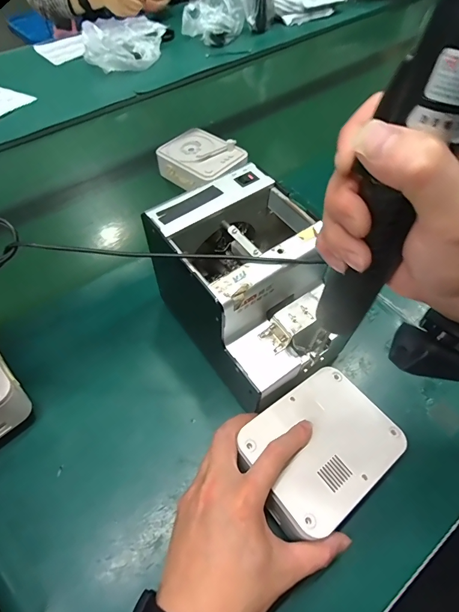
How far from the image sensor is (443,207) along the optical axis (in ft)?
0.497

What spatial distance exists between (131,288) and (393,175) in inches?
13.23

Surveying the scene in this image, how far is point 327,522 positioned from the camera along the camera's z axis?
269 mm

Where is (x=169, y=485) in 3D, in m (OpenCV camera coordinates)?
(-0.056, 0.169, 0.342)

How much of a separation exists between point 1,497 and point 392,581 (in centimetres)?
36.1

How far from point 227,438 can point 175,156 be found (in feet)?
1.469

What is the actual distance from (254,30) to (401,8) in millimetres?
514

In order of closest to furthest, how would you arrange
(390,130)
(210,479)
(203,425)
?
(390,130), (210,479), (203,425)

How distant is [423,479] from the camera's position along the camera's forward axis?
35.5cm

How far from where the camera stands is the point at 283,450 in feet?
0.908

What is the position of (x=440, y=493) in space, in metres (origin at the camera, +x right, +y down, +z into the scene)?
(0.202, 0.179, 0.347)

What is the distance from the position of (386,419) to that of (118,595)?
271 millimetres

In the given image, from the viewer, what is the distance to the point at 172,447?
0.362 meters

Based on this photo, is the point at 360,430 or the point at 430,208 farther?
the point at 360,430

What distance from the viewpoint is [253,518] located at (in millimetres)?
250

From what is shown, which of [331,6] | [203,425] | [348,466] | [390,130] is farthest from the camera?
[331,6]

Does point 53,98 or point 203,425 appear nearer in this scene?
point 203,425

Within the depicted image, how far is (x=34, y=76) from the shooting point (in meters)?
0.818

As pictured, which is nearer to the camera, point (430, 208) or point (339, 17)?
point (430, 208)

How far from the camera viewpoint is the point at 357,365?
405 millimetres

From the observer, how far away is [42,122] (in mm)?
727

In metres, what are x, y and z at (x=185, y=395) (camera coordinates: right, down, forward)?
(-0.047, 0.096, 0.388)

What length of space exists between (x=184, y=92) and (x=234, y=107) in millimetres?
150
